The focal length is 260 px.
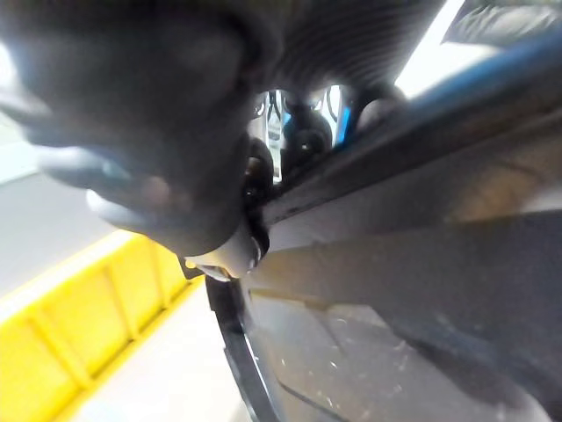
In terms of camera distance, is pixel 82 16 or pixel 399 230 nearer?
pixel 82 16

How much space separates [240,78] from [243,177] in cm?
4.2

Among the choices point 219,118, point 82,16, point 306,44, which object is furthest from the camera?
point 306,44

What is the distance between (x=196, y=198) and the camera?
9.2 centimetres

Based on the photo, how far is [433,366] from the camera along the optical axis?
110 millimetres

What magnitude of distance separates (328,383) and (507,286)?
160mm

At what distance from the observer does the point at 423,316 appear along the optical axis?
11.2 centimetres

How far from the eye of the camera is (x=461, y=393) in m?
0.11

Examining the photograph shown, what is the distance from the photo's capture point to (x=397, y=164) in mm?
109

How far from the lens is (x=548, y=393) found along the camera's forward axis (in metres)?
0.07

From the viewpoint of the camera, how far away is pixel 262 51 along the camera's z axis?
0.07 meters

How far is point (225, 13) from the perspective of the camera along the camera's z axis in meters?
0.06

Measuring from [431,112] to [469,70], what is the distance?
0.02 meters

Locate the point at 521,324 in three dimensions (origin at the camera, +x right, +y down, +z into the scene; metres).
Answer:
(0.079, 0.033, 0.083)

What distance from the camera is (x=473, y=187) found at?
0.09 meters

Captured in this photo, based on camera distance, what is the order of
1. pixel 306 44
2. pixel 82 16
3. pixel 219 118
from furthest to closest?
pixel 306 44, pixel 219 118, pixel 82 16

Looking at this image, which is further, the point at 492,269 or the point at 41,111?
the point at 492,269

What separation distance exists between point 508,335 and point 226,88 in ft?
0.38

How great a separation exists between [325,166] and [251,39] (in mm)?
73

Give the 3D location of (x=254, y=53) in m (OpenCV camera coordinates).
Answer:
(-0.005, -0.041, 0.064)

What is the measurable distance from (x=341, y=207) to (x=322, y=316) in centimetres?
7.0

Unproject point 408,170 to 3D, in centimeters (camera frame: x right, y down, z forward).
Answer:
(5.6, -2.1, 10.9)

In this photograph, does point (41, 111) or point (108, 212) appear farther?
point (108, 212)
